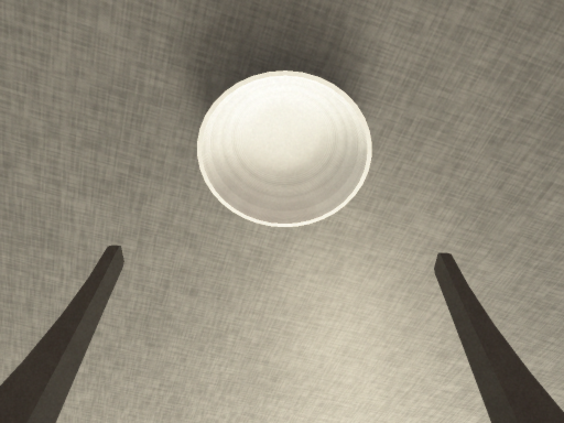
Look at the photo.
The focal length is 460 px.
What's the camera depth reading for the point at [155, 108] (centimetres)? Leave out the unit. 32.2
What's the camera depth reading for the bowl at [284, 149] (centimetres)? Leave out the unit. 33.5
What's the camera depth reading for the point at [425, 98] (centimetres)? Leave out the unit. 31.6
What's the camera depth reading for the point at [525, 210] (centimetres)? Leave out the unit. 36.8
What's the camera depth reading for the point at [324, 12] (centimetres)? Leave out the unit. 28.5
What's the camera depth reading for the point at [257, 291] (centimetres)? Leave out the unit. 42.2
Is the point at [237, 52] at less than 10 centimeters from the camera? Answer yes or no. no
